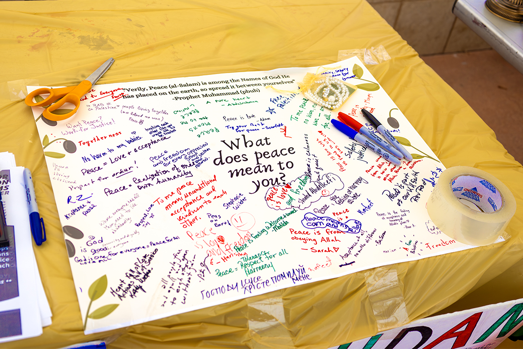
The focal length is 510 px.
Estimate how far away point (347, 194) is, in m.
0.778
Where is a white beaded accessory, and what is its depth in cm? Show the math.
Position in the image: (328, 92)
Edge pixels: (303, 92), (353, 92)
Size in pixels = 353 - 303 = 50 px
Actual size ≈ 8.9 cm
Distance = focal length * actual size / size in pixels = 510 * 8.9 / 50 = 90.8 cm
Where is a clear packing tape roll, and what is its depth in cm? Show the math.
Position in the image: (471, 206)
Edge pixels: (433, 190), (509, 220)
Size in pixels = sqrt((509 - 433)^2 + (220 - 190)^2) = 82 px
Actual size ≈ 11.7 cm
Distance = focal length * actual size / size in pixels = 510 * 11.7 / 82 = 72.8 cm
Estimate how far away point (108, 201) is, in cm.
72.7
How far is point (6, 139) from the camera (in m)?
0.786
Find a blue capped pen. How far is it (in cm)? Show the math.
Position in the image: (34, 210)
Edge pixels: (26, 168), (41, 244)
Size in pixels = sqrt((41 - 26)^2 + (244 - 168)^2) = 77 px
Actual size ≈ 10.3 cm
Distance = focal length * actual size / size in pixels = 510 * 10.3 / 77 = 68.2 cm
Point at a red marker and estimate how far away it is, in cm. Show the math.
Position in the image: (368, 134)
Edge pixels: (337, 113), (402, 157)
Size in pixels = sqrt((402 - 337)^2 + (157 - 113)^2) = 78 px
Actual size ≈ 12.9 cm
Distance = focal length * actual size / size in pixels = 510 * 12.9 / 78 = 84.3 cm
